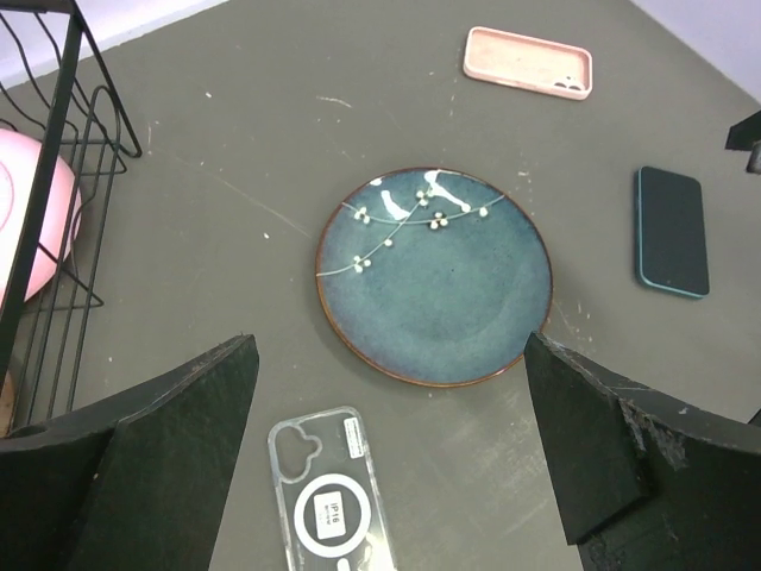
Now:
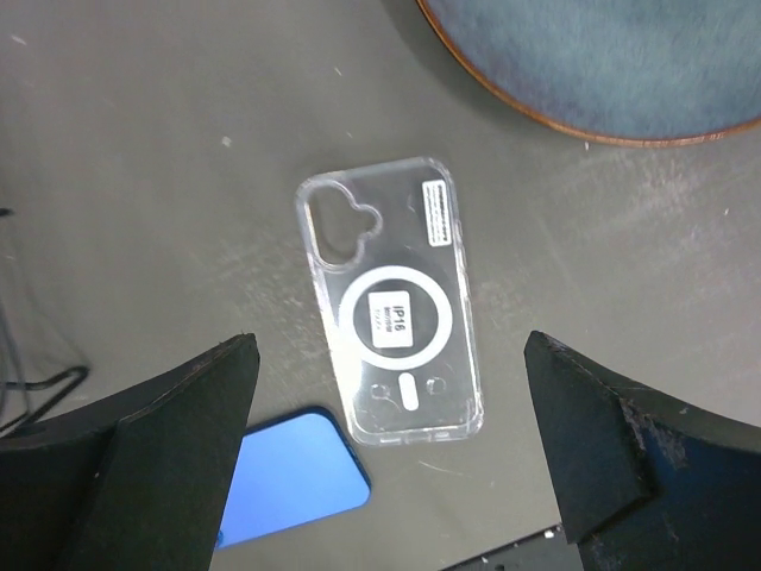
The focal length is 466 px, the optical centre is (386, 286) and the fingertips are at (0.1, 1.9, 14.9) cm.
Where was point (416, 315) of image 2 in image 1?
[346, 509]
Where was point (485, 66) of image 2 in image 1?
[370, 355]
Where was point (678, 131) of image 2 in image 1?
[466, 379]
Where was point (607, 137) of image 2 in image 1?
[434, 384]
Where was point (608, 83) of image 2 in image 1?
[430, 362]
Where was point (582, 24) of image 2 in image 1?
[413, 338]
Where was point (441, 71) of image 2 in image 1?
[349, 363]
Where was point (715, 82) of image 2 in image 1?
[477, 357]
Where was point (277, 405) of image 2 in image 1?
out of view
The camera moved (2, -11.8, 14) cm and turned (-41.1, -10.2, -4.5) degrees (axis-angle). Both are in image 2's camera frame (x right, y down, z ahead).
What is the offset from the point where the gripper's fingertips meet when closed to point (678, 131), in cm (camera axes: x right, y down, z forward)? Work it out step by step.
Same point in image 1: (466, 379)
Lens distortion: small
Corrected for the turn = (466, 379) rotated by (41.1, 10.2, 4.5) degrees = (581, 26)
Disparity in y = 26 - 131 = -105 px
Pixels from centre = 26 - 286 = -260 px
Depth = (focal length * move down - pixels from centre * move ahead) / disparity = (466 * (-11.8) - (-260) * 14) / (-105) = (-5498.8 - (-3640)) / (-105) = -1858.8 / (-105) = 17.7 cm
Right of the camera ~ 11.2 cm
Down from the camera ~ -6.0 cm
Offset = (right, down, depth) - fingertips = (11.2, -6.0, 17.7) - (0.1, 1.9, 14.9) = (11.1, -7.9, 2.8) cm
Would closing now pinch that exact spot? no
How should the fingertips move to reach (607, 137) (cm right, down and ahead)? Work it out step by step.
Same point in image 1: (434, 384)
Lens distortion: small
Corrected for the turn = (434, 384) rotated by (41.1, 10.2, 4.5) degrees = (541, 30)
Disparity in y = 30 - 137 = -107 px
Pixels from centre = 30 - 286 = -256 px
Depth = (focal length * move down - pixels from centre * move ahead) / disparity = (466 * (-11.8) - (-256) * 14) / (-107) = (-5498.8 - (-3584)) / (-107) = -1914.8 / (-107) = 17.9 cm
Right of the camera = (x - centre x) * depth / focal length = (607 - 386) * 17.9 / 466 = 8.5 cm
Down from the camera = (y - centre y) * depth / focal length = (137 - 286) * 17.9 / 466 = -5.7 cm
Offset = (right, down, depth) - fingertips = (8.5, -5.7, 17.9) - (0.1, 1.9, 14.9) = (8.4, -7.6, 3.0) cm
Would closing now pinch that exact spot? no
